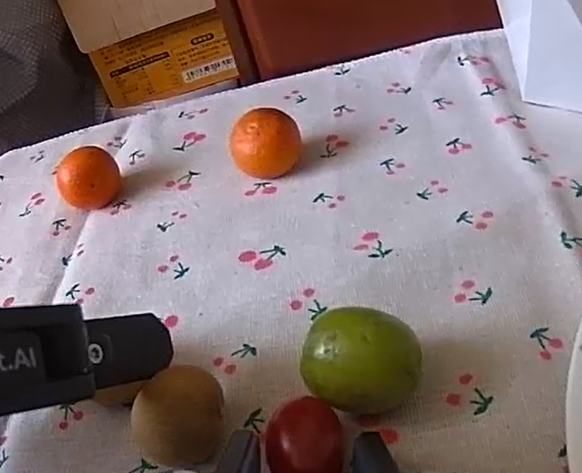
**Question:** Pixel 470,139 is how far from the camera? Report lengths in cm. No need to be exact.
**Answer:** 28 cm

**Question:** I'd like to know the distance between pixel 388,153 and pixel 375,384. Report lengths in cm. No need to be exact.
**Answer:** 14 cm

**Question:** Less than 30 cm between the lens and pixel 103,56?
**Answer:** no

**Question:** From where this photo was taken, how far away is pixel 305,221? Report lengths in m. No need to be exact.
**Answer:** 0.26 m

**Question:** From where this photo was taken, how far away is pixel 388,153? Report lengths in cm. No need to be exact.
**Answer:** 28 cm

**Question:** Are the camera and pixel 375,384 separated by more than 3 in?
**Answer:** yes

